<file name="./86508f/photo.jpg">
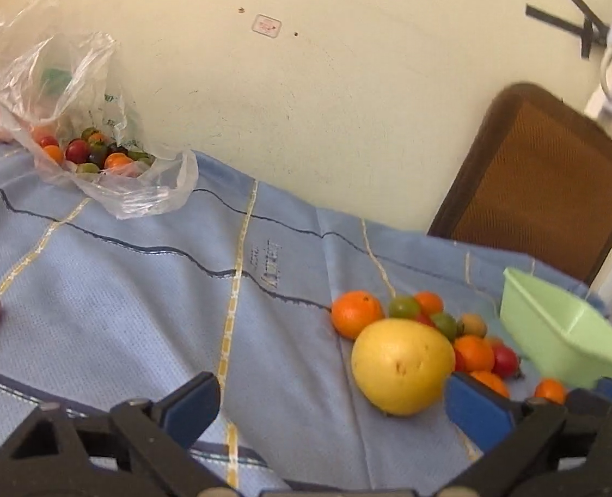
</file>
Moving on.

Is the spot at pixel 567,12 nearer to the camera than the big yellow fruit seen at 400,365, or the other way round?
the big yellow fruit seen at 400,365
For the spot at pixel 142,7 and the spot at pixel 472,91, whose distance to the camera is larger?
the spot at pixel 472,91
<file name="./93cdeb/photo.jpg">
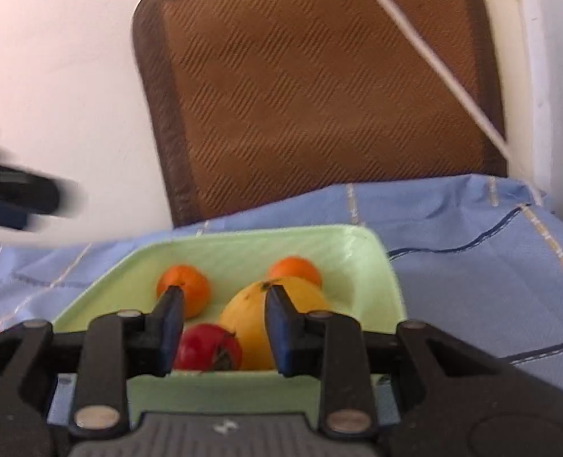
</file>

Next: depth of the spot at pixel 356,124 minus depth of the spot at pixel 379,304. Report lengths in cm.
21.0 centimeters
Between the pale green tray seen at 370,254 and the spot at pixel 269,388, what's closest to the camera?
the spot at pixel 269,388
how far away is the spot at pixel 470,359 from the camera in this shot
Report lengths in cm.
7.8 centimeters
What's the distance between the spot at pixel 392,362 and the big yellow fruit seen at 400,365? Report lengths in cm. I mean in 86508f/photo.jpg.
0.5 centimeters
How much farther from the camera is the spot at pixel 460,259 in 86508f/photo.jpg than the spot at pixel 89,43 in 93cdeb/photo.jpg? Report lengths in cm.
12.6 centimeters
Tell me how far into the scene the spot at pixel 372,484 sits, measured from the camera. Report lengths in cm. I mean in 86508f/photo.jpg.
17.6 centimeters
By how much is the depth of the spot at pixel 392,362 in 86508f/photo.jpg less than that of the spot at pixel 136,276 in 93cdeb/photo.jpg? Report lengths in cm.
7.9 centimeters
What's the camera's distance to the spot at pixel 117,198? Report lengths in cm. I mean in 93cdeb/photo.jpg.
47.8 centimeters
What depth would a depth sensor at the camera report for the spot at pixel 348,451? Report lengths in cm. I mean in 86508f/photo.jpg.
19.3 centimeters
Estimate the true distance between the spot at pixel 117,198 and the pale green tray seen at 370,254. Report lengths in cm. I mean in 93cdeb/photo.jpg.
33.5 centimeters
